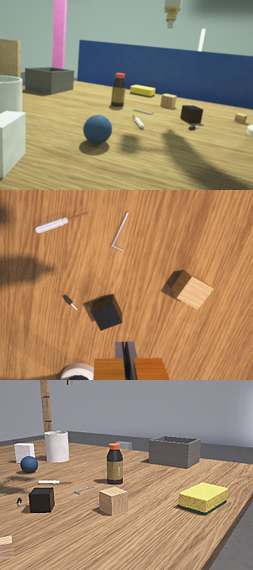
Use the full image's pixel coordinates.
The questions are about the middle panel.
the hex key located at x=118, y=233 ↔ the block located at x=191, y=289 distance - 16 cm
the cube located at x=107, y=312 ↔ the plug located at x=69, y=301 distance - 9 cm
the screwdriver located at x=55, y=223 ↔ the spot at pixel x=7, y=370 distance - 37 cm
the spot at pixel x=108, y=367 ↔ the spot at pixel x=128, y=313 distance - 33 cm
